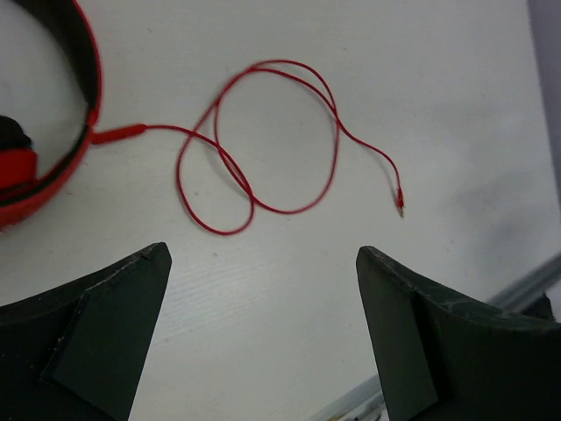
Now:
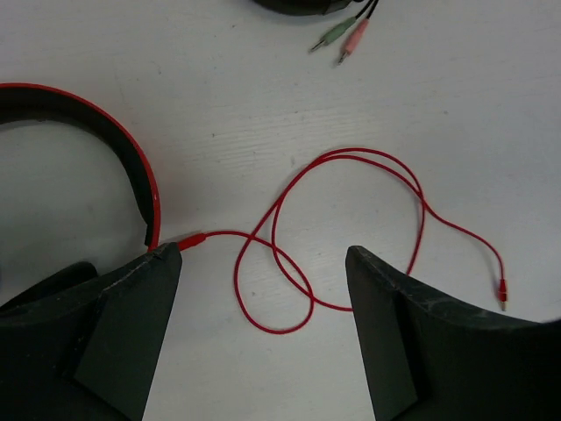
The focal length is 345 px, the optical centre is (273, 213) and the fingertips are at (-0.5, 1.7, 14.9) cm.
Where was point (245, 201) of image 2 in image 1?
[184, 98]
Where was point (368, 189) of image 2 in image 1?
[294, 101]
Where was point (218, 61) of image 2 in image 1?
out of view
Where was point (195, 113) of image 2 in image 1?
[130, 6]
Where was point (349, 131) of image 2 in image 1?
[273, 46]
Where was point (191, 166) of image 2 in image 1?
[128, 57]
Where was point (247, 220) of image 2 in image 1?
[187, 117]
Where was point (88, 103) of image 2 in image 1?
out of view
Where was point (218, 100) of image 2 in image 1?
out of view
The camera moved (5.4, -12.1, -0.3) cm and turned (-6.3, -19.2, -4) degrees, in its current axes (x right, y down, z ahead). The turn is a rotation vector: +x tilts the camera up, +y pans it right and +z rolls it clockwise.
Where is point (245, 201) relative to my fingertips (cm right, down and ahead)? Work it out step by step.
In image 1: (184, 98)
Lens distortion: small
With the camera's turn undone = (184, 98) rotated by (6.3, 19.2, 4) degrees = (310, 55)
Disparity in y = 55 - 201 = -146 px
Pixels from centre = 55 - 213 = -158 px
Depth = (focal length · move down - pixels from centre · move ahead) / disparity = (345 · (-12.1) - (-158) · (-0.3)) / (-146) = (-4174.5 - 47.4) / (-146) = -4221.9 / (-146) = 28.9 cm
Right of the camera = (x - centre x) · depth / focal length = (245 - 273) · 28.9 / 345 = -2.3 cm
Down from the camera = (y - centre y) · depth / focal length = (201 - 213) · 28.9 / 345 = -1.0 cm
Offset = (right, down, depth) - fingertips = (-2.3, -1.0, 28.9) - (-0.5, 1.7, 14.9) = (-1.8, -2.7, 14.0) cm
Would closing now pinch that exact spot? no
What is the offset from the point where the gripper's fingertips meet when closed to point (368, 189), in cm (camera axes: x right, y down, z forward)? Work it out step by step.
In image 1: (294, 101)
Lens distortion: small
With the camera's turn undone = (294, 101) rotated by (6.3, 19.2, 4) degrees = (432, 51)
Disparity in y = 51 - 189 = -138 px
Pixels from centre = 51 - 213 = -162 px
Depth = (focal length · move down - pixels from centre · move ahead) / disparity = (345 · (-12.1) - (-162) · (-0.3)) / (-138) = (-4174.5 - 48.6) / (-138) = -4223.1 / (-138) = 30.6 cm
Right of the camera = (x - centre x) · depth / focal length = (368 - 273) · 30.6 / 345 = 8.4 cm
Down from the camera = (y - centre y) · depth / focal length = (189 - 213) · 30.6 / 345 = -2.1 cm
Offset = (right, down, depth) - fingertips = (8.4, -2.1, 30.6) - (-0.5, 1.7, 14.9) = (8.9, -3.8, 15.7) cm
Would closing now pinch that exact spot? no
